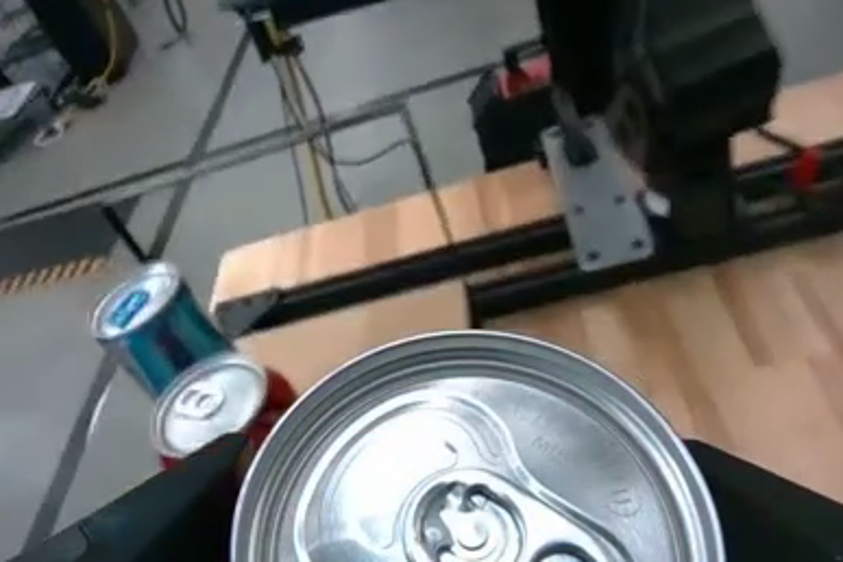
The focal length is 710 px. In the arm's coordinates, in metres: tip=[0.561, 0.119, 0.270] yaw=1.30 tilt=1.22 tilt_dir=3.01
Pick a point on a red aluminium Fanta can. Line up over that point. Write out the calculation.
Red aluminium Fanta can: at (482, 534)
Going straight down, the gripper lands at: (463, 467)
Offset right in the image ~ 0.006 m
Offset up in the image ~ -0.025 m
Image right, in the arm's axes = (cos(yaw), sin(yaw)) = (cos(1.30), sin(1.30)) = (0.267, 0.964)
Image up, in the arm's axes = (-sin(yaw), cos(yaw)) = (-0.964, 0.267)
Move = offset right * image right + offset up * image up = 0.006 * (0.267, 0.964) + (-0.025) * (-0.964, 0.267) = (0.026, -0.001) m
New position = tip + move = (0.561, 0.119) + (0.026, -0.001) = (0.587, 0.118) m
Length of the move = sqrt(0.026**2 + (-0.001)**2) = 0.026 m
Already lined up (within 0.02 m)? 0.026 >= 0.02, so no
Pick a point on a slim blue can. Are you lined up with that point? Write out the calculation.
Slim blue can: at (149, 321)
Going straight down, the gripper lands at: (463, 467)
Offset right in the image ~ -0.166 m
Offset up in the image ~ 0.188 m
Image right, in the arm's axes = (cos(yaw), sin(yaw)) = (cos(1.30), sin(1.30)) = (0.267, 0.964)
Image up, in the arm's axes = (-sin(yaw), cos(yaw)) = (-0.964, 0.267)
Move = offset right * image right + offset up * image up = -0.166 * (0.267, 0.964) + 0.188 * (-0.964, 0.267) = (-0.226, -0.110) m
New position = tip + move = (0.561, 0.119) + (-0.226, -0.110) = (0.335, 0.009) m
Length of the move = sqrt((-0.226)**2 + (-0.110)**2) = 0.251 m
Lined up (within 0.02 m)? 0.251 >= 0.02, so no
